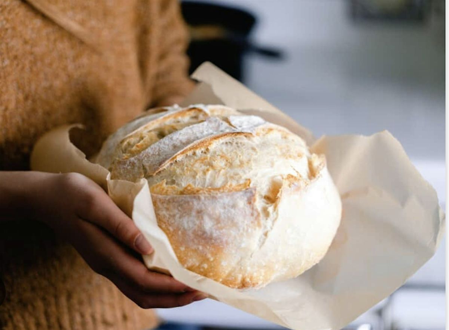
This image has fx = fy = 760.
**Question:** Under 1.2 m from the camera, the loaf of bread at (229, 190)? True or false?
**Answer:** True

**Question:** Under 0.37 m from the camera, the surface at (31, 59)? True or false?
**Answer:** False

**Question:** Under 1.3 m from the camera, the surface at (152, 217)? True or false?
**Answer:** True

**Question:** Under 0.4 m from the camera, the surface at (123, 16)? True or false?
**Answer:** False

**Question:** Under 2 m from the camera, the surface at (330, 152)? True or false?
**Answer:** True

